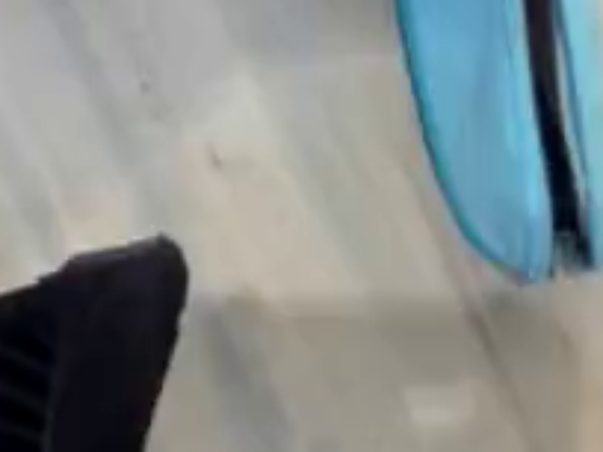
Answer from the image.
1. Work out how far the zipper parted seen at <545, 54> is from the camera's viewpoint.
410 millimetres
2. Depth reading at pixel <489, 113>?
441 millimetres
3. Where along the depth axis is pixel <237, 420>, counting from the camera?
492 millimetres
4. Checking: how far is pixel <601, 205> from my camera right now?
418 millimetres
5. So is pixel <279, 208> further from the camera than 200 millimetres, would you say? (Y/N)
Y
